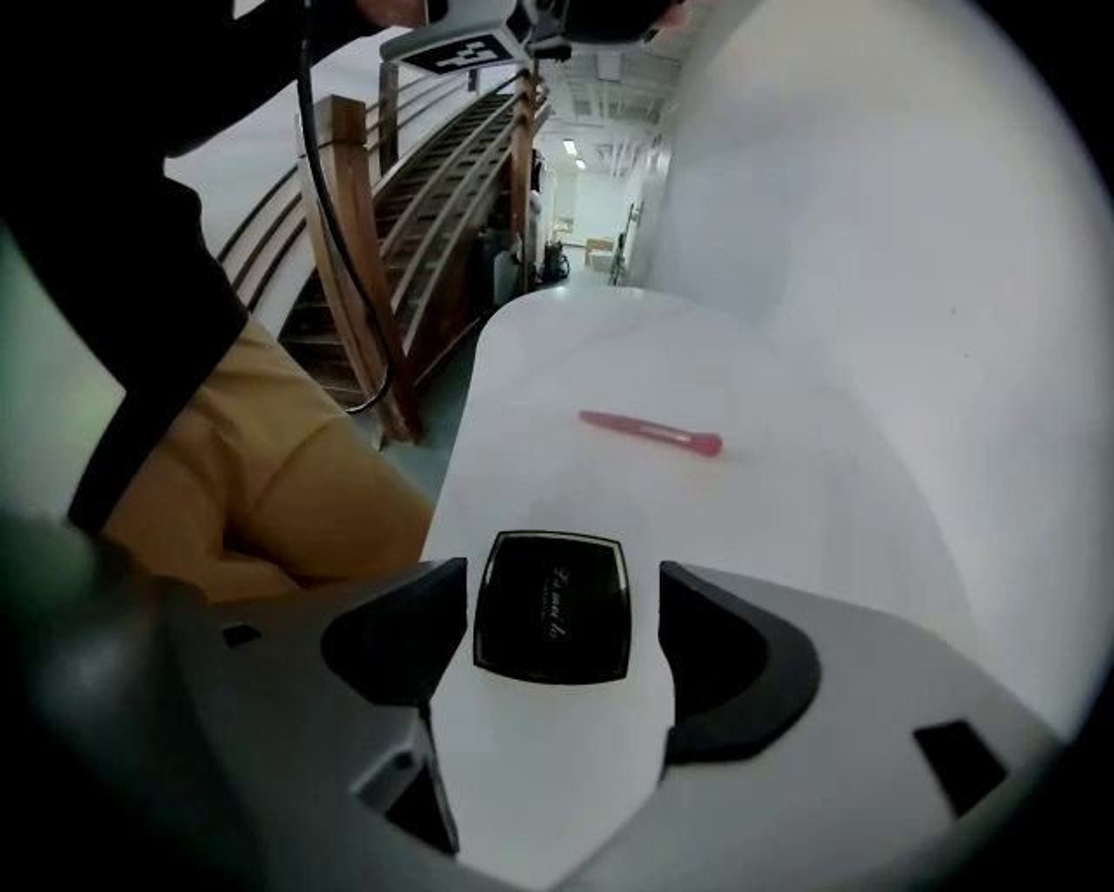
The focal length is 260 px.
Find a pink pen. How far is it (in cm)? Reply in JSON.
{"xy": [648, 434], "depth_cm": 21.4}
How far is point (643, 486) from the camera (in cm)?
17.9
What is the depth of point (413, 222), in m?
0.894
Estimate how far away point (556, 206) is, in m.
3.395
